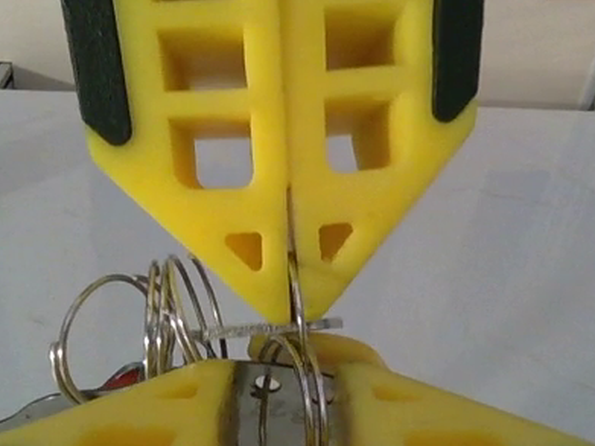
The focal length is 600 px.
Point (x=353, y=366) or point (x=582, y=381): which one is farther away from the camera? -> Point (x=582, y=381)
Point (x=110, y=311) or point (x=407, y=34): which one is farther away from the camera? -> Point (x=110, y=311)
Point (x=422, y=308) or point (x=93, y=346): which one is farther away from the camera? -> Point (x=422, y=308)
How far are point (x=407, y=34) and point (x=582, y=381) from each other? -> Around 32.5 centimetres
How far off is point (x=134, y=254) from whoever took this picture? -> Around 38.4 centimetres
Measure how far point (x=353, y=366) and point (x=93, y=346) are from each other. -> Around 26.1 centimetres
